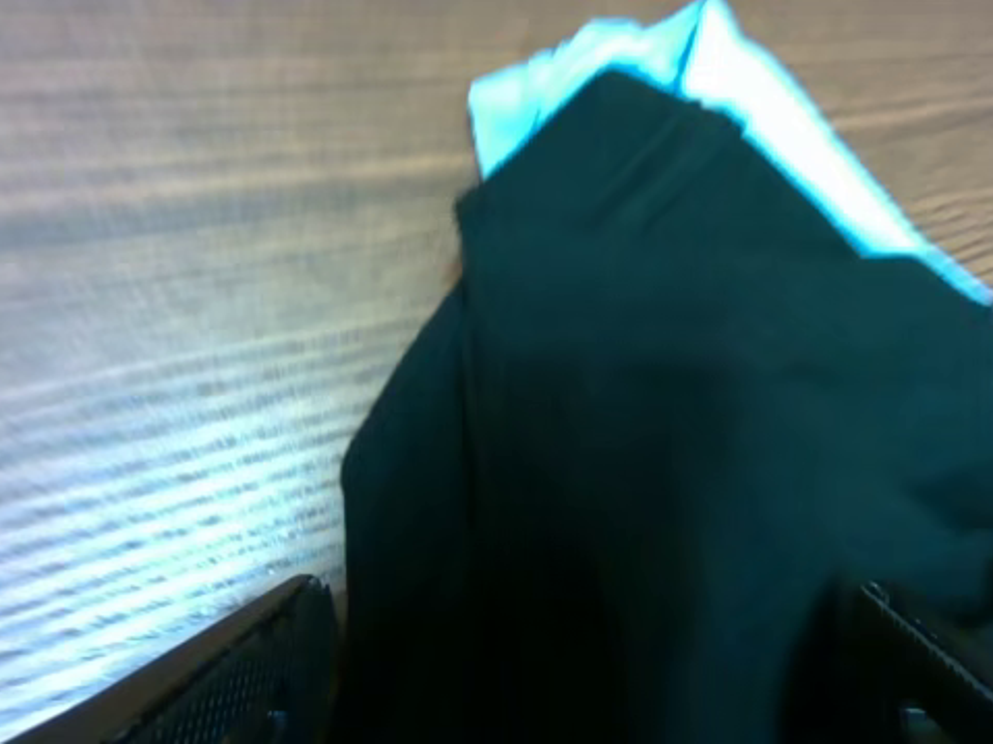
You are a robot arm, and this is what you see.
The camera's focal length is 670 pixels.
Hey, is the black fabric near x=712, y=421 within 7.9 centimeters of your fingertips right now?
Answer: yes
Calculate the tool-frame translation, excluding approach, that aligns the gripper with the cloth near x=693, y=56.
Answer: right by 2.5 centimeters, up by 7.2 centimeters
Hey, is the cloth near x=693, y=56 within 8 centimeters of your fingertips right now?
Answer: no
